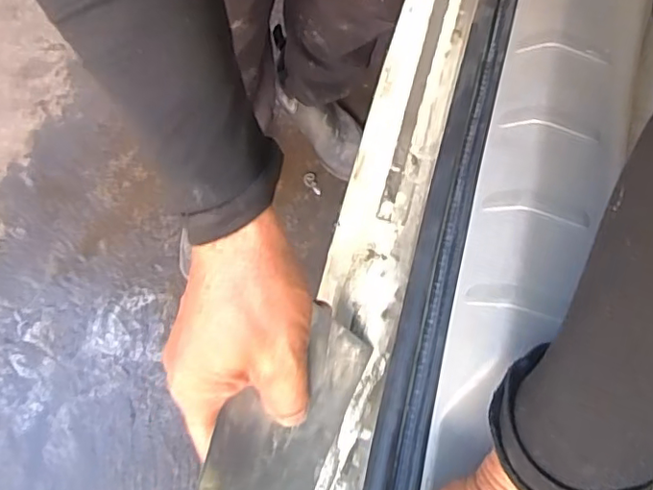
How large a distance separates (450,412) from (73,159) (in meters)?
0.991

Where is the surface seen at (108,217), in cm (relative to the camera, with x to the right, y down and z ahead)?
(-38.9, -5.0, 105.7)

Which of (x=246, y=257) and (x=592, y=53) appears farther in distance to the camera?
(x=592, y=53)

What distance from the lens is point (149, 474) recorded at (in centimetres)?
91.7

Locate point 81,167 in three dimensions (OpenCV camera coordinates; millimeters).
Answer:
(-449, -143, 1087)

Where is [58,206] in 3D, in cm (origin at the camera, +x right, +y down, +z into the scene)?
(-48.3, -7.1, 107.3)

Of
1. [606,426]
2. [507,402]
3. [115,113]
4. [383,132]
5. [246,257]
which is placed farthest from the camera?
[115,113]

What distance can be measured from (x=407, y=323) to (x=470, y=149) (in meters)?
0.112

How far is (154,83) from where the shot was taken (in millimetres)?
253

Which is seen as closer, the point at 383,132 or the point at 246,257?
the point at 246,257

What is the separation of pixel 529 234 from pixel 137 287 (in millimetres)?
840

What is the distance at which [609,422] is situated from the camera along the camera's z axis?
18.5 cm

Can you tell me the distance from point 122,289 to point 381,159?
0.745 m

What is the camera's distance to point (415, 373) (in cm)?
30.3

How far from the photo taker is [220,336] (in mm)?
267

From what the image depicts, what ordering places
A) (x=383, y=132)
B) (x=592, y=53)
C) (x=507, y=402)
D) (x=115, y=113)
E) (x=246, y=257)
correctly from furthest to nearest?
(x=115, y=113) → (x=383, y=132) → (x=592, y=53) → (x=246, y=257) → (x=507, y=402)

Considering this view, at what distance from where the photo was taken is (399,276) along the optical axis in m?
0.371

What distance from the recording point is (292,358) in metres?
0.278

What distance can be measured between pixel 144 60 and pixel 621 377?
0.718 ft

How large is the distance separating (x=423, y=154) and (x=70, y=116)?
913 millimetres

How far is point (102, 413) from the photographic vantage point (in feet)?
3.147

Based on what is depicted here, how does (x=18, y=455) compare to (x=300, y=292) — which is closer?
(x=300, y=292)

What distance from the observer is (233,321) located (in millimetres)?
266
